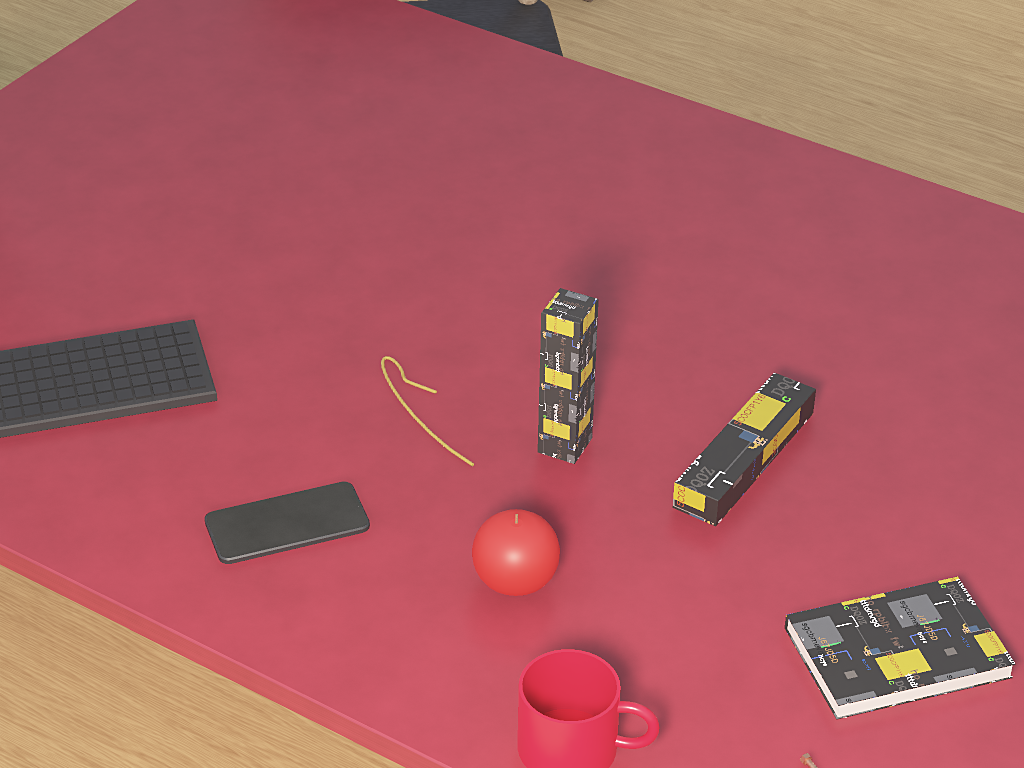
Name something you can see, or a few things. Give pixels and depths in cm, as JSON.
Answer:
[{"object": "phone", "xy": [286, 522], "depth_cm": 229.1}, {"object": "mug", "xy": [574, 699], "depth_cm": 210.2}]

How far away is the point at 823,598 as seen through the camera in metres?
2.231

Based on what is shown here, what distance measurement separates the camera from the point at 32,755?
9.475 feet

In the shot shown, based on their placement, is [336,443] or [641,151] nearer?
[336,443]

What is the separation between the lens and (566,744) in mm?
2014

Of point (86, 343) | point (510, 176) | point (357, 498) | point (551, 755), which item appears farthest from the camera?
point (510, 176)

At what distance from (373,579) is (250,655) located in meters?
0.149

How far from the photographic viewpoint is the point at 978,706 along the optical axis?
212.5 centimetres

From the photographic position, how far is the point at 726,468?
2.321 metres

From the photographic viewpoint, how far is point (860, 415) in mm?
2442

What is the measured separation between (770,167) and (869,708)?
0.876m

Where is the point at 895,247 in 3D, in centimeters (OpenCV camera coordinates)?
(43.8, -15.6, 267.5)

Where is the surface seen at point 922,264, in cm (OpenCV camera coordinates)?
(46.5, -13.5, 265.0)

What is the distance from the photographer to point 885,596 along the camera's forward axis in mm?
2207

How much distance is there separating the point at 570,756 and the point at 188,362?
685mm

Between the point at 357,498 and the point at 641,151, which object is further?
the point at 641,151

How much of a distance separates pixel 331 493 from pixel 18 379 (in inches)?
14.71

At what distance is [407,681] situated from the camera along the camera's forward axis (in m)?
2.140
